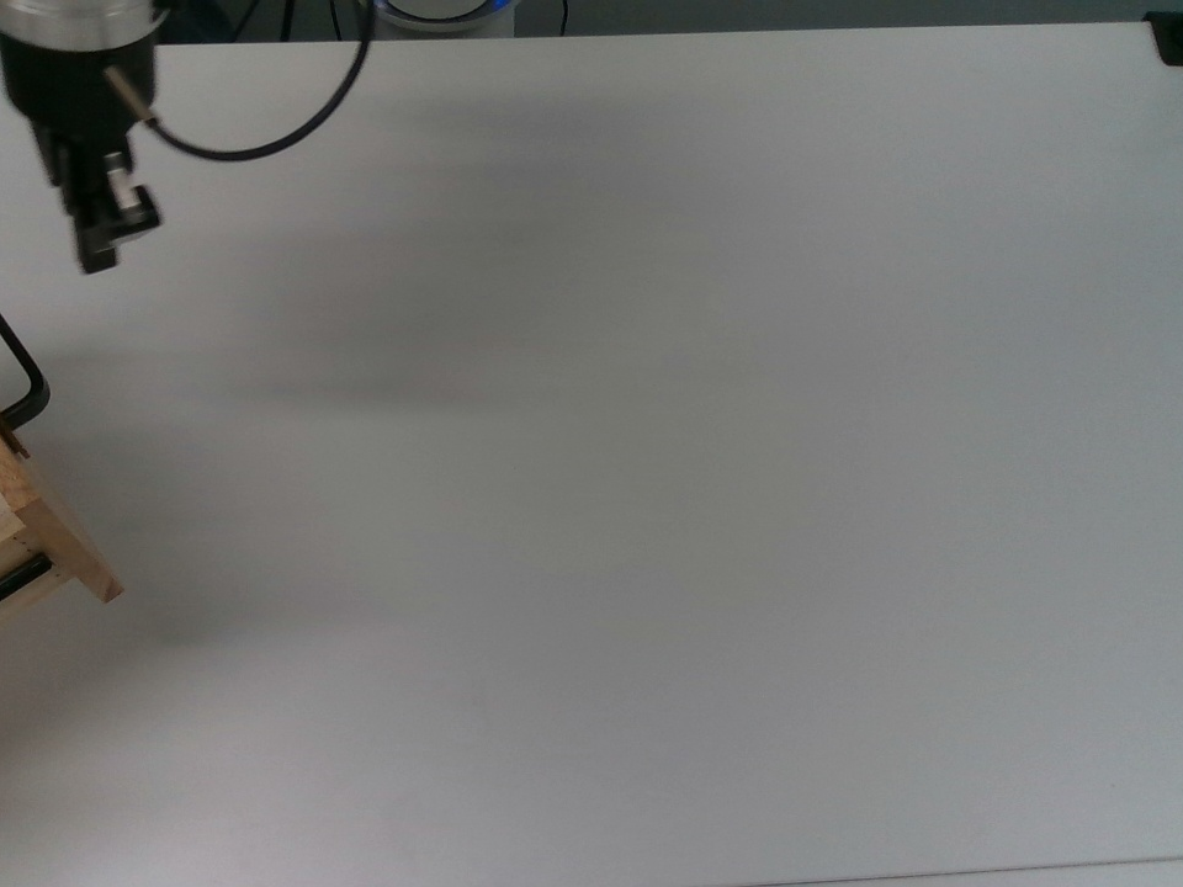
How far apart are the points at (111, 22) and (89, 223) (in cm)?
15.5
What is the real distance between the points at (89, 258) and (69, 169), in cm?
8.5
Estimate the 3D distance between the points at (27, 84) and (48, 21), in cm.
4.8
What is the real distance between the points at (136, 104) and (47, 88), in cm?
4.3
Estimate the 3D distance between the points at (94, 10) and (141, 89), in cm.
6.3
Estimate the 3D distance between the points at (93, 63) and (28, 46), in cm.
2.9
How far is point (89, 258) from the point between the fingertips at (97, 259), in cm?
1.5
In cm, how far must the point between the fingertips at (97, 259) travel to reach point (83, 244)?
2.6
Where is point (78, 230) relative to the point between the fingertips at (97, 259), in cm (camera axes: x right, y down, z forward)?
0.1, -1.1, -3.2
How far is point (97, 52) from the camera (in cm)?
53.8
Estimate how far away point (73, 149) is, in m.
0.57
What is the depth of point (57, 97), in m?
0.53
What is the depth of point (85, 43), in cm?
49.9
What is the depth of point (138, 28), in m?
0.51
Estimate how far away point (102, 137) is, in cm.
55.2
